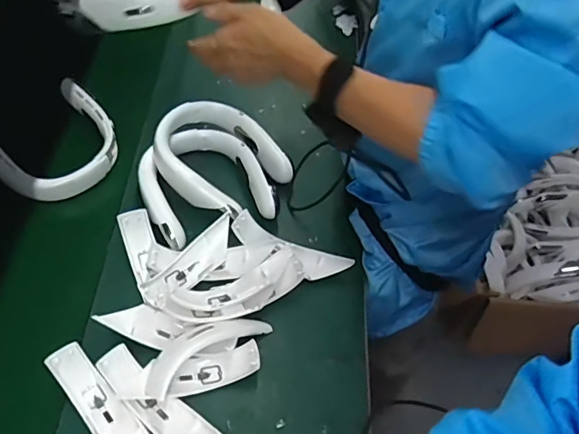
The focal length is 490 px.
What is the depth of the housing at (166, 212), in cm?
76.3
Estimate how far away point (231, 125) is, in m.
0.731
